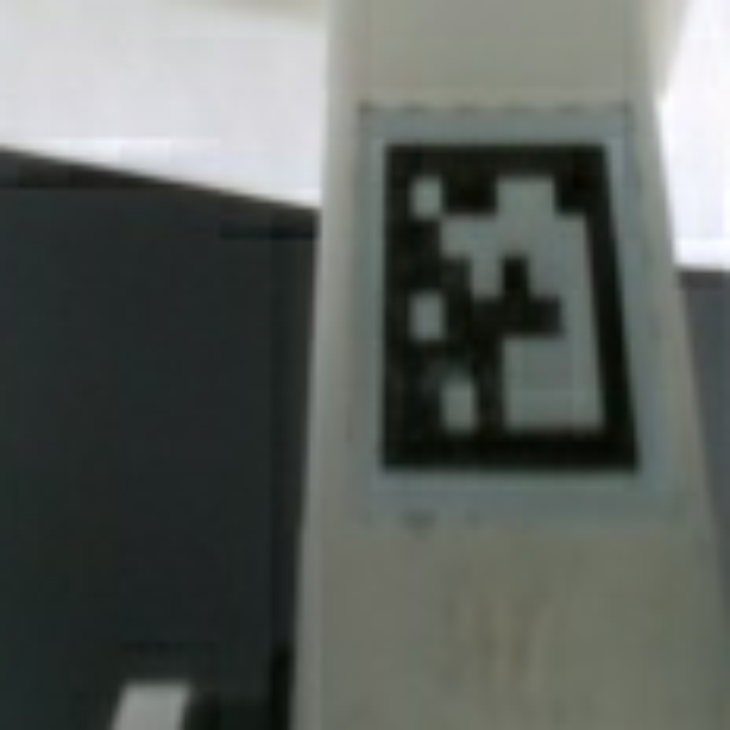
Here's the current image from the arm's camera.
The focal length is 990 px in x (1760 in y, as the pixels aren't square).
1. what depth is the surface at (116, 361) at
Measure in centimetres.
The camera is 21.6 centimeters from the surface at (116, 361).
2. Depth of the surface at (443, 506) from the viewer? Measure in centimetres.
7.2 centimeters or so.
3. Which is the closer of the two, the surface at (670, 393) or the surface at (701, 9)?
The surface at (670, 393) sits closer.
4. Which sits closer to the camera, the surface at (582, 613) or the surface at (179, 538), in this frame?
The surface at (582, 613) is in front.
5. What's the depth to the surface at (431, 110)? Measure in centimetres.
The surface at (431, 110) sits about 8.3 centimeters away.
